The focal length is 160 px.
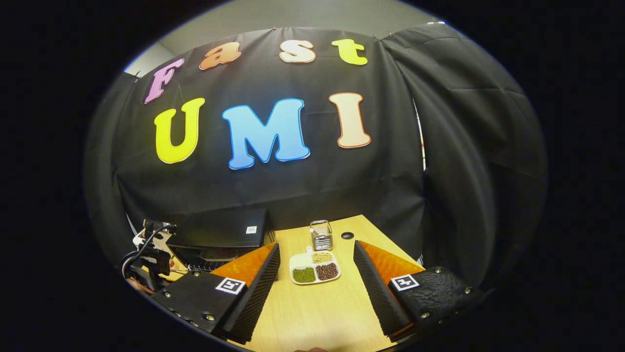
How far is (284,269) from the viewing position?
1.421ft

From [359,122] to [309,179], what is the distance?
375 mm

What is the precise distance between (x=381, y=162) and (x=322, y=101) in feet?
1.43

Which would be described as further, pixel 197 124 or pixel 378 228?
pixel 378 228

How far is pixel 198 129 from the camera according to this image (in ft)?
1.67

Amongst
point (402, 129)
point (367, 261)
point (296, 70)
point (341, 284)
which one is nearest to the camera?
point (367, 261)

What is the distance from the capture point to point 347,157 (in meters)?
0.68

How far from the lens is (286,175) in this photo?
2.095 feet

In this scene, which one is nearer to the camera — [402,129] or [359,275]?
[359,275]

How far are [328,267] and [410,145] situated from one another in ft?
2.51

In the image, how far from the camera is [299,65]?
0.56 meters

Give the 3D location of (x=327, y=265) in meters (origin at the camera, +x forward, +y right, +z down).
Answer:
(0.430, 0.044, 0.310)

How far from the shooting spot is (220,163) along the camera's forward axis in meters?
0.57

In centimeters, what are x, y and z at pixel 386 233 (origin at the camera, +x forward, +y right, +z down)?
(77.2, 41.2, 34.8)

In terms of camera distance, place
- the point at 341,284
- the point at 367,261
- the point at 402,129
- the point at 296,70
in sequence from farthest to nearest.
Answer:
1. the point at 402,129
2. the point at 296,70
3. the point at 341,284
4. the point at 367,261

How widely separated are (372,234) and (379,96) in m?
0.76

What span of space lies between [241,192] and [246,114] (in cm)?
37.1

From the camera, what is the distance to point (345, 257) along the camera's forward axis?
471 millimetres

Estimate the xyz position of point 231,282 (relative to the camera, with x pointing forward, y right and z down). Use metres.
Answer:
(0.063, -0.049, 0.068)

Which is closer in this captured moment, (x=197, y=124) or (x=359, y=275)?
(x=359, y=275)

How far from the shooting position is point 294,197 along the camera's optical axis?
663 millimetres

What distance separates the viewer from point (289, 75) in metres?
0.56

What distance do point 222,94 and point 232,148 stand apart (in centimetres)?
30.3
